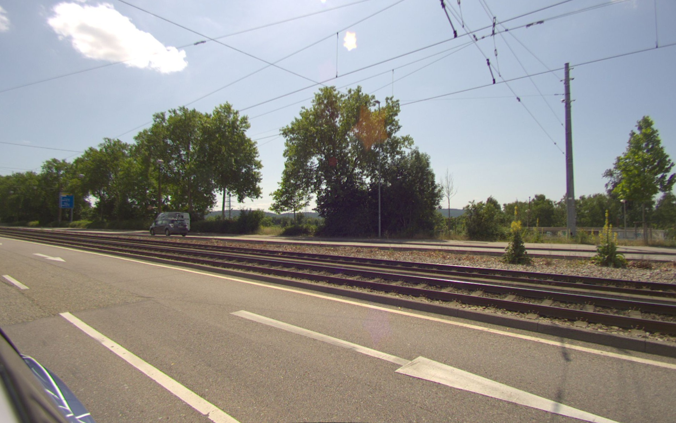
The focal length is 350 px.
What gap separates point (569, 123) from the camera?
24511mm

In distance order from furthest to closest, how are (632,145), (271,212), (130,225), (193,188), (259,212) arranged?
(130,225), (193,188), (259,212), (271,212), (632,145)

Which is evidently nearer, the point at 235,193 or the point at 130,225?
the point at 235,193

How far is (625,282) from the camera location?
867 centimetres

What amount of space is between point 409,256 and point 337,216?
63.3ft

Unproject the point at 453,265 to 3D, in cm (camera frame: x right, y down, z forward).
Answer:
(429, 191, 1247)

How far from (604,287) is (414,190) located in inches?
911

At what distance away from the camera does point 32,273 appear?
9949mm

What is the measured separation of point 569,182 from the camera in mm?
24280

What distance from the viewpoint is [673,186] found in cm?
2189

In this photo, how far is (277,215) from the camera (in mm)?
39468

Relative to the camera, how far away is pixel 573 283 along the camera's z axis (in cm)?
936

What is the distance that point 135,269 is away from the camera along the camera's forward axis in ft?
35.4

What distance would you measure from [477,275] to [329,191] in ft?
77.5

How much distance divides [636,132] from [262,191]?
3875cm

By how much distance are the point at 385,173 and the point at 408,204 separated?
399cm

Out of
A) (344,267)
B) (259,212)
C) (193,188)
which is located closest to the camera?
(344,267)

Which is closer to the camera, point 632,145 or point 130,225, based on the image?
point 632,145

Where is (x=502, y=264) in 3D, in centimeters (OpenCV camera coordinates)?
(595, 185, 1228)

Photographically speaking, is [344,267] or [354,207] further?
[354,207]

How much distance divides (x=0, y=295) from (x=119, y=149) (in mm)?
71616

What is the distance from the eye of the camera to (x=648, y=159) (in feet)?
72.2

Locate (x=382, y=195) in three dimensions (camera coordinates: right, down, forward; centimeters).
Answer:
(469, -133, 3293)
